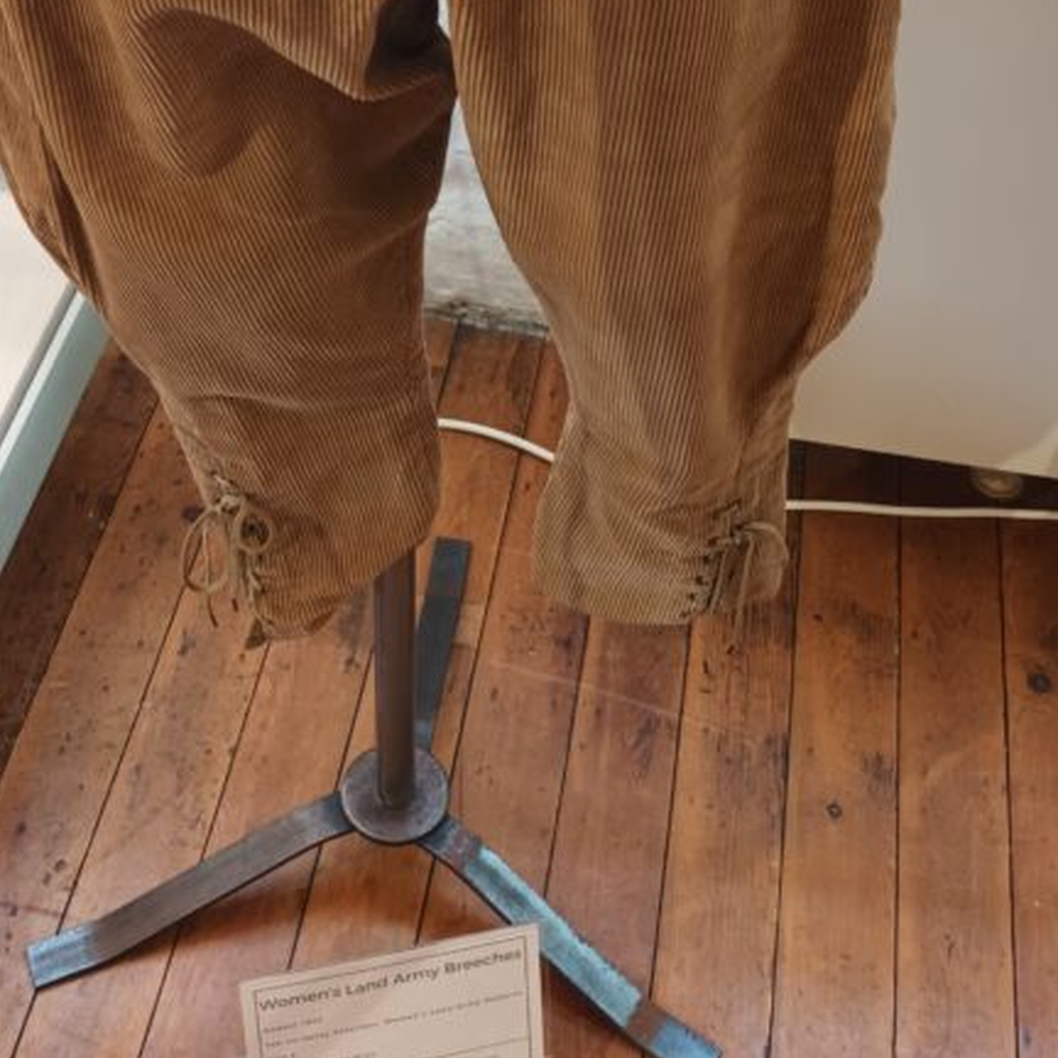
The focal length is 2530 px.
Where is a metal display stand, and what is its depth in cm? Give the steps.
Pixel: (395, 814)
Opposite edges: (37, 939), (716, 1044)
Span in pixels = √((716 - 37)² + (1044 - 939)²) = 687 px
Actual span ≈ 49.3 cm
Distance from the camera = focal length × actual span / span in pixels = 2530 × 49.3 / 687 = 181.6 cm
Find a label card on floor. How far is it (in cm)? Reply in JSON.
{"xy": [395, 1027], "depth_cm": 166.6}
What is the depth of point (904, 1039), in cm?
177.3
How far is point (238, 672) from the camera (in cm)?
201.3
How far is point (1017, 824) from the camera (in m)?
1.907
